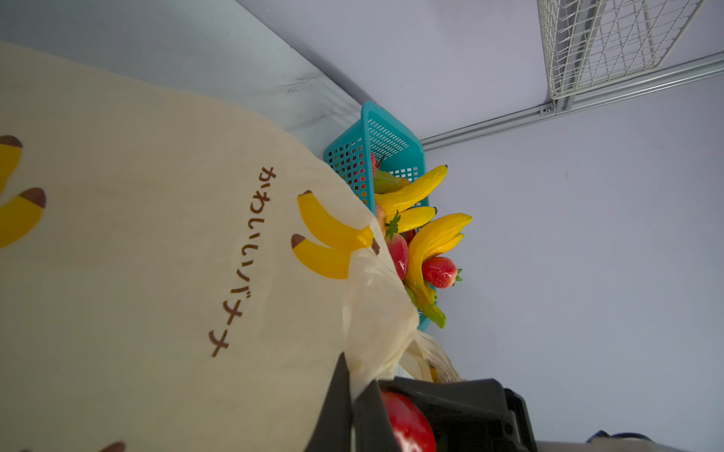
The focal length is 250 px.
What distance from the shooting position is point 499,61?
1.610ft

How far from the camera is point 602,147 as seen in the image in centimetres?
60.4

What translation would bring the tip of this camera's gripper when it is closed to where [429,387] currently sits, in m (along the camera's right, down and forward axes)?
(0.045, 0.041, 0.058)

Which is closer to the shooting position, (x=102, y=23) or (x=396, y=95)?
(x=102, y=23)

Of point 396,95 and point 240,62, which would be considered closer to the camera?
point 240,62

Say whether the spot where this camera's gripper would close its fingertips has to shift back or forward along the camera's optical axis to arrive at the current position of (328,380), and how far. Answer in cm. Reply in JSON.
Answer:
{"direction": "forward", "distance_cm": 9.3}

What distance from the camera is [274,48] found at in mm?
365

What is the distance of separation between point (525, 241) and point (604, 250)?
155 mm

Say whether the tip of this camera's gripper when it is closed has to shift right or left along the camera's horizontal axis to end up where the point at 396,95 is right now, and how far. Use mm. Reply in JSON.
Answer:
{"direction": "right", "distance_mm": 93}

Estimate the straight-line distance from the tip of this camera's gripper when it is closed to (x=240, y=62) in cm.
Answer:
35.5

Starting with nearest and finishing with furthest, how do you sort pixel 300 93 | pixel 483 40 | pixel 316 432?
pixel 316 432, pixel 300 93, pixel 483 40

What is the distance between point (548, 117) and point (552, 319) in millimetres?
479

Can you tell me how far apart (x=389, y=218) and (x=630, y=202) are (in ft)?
1.946

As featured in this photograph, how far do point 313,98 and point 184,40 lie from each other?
195mm

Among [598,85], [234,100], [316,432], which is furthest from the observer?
[598,85]

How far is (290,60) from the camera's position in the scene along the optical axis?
1.286 ft

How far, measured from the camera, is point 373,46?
434mm

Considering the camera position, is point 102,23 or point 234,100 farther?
point 234,100

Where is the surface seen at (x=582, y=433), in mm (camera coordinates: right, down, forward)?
(530, 462, 596)

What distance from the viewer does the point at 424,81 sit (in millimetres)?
538

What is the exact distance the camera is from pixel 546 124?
66.5cm

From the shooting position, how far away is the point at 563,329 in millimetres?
624

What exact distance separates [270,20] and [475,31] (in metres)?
0.327

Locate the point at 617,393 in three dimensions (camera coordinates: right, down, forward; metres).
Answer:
(0.583, 0.357, 0.568)

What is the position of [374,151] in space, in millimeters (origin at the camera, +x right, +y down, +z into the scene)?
(38, -135, 519)

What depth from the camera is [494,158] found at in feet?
2.390

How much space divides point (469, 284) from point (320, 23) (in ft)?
2.280
